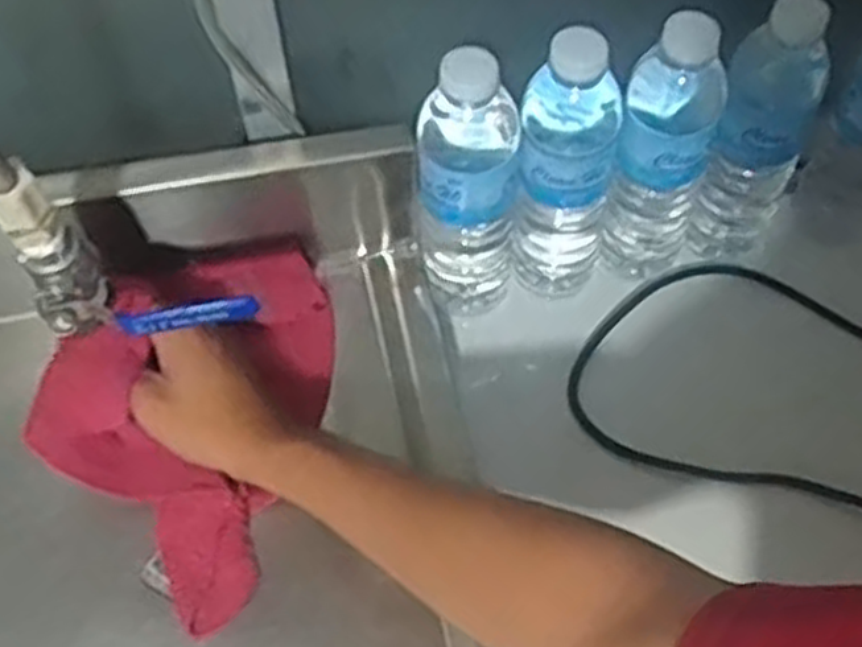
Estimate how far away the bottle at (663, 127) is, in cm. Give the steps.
Endpoints: (702, 10), (622, 275)
Physical span ≈ 17.8 cm
Apparent span = √((702 − 622)² + (275 − 10)²) = 277 px
Focal length ≈ 1000 px
Distance from the camera = focal length × physical span / apparent span = 1000 × 17.8 / 277 = 64.3 cm
